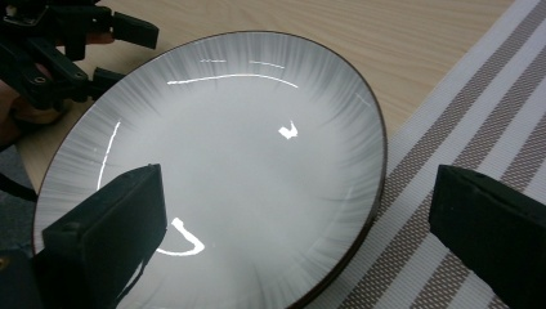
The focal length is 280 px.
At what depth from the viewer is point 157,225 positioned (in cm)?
8.1

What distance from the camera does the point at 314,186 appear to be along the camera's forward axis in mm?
161

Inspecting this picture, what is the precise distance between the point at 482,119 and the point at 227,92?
169mm

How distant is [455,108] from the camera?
18.2 cm

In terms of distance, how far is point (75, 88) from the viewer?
0.193m

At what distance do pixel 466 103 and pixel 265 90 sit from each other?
0.134m

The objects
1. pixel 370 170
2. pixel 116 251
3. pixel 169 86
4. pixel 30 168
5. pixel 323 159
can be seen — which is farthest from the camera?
pixel 30 168

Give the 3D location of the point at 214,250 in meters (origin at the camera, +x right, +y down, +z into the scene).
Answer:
(-0.032, 0.054, 0.156)

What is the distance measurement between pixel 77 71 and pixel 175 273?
155 millimetres

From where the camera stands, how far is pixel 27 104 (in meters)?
0.237

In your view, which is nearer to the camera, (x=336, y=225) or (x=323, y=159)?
(x=336, y=225)

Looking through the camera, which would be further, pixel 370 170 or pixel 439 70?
pixel 439 70

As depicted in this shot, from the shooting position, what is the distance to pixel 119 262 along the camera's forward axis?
0.214 feet

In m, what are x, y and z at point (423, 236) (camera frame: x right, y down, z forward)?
(0.078, 0.042, 0.144)

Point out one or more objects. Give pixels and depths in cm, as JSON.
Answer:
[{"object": "placemat", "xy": [464, 116], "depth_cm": 17.8}]

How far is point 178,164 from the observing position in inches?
7.52

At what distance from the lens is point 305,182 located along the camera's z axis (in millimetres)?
165

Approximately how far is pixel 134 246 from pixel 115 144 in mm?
139
